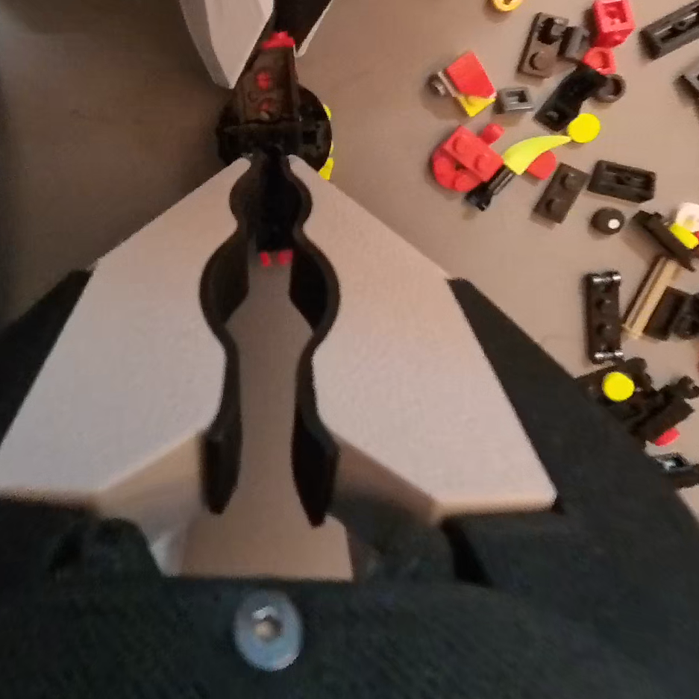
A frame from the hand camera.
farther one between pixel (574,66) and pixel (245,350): Pixel (245,350)
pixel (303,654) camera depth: 2.2 inches
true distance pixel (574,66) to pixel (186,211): 4.7 inches
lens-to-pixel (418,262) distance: 3.9 inches
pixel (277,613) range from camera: 2.3 inches
